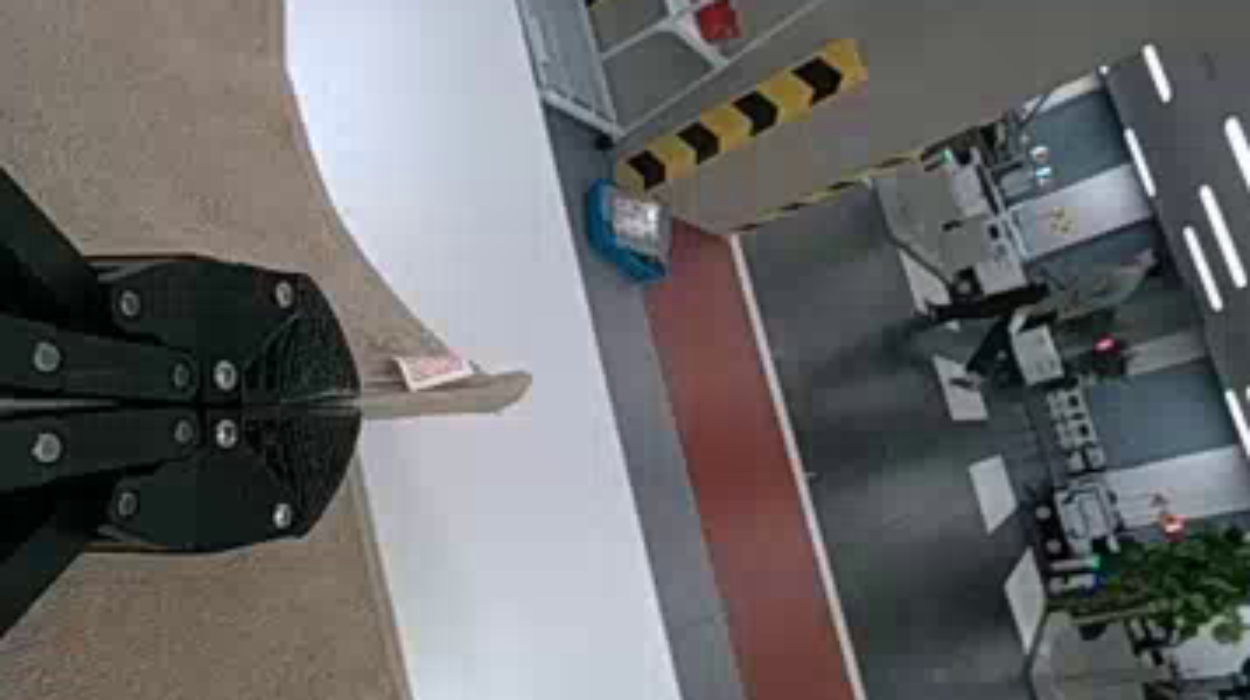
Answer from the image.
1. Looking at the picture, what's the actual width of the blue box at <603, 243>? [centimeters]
Something like 27 cm.
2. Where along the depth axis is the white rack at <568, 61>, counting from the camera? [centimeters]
Depth: 224 cm.
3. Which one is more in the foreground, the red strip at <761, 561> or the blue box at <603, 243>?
That would be the blue box.
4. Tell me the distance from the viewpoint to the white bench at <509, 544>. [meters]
About 0.40 m.
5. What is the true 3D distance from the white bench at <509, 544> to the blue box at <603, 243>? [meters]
~1.86 m
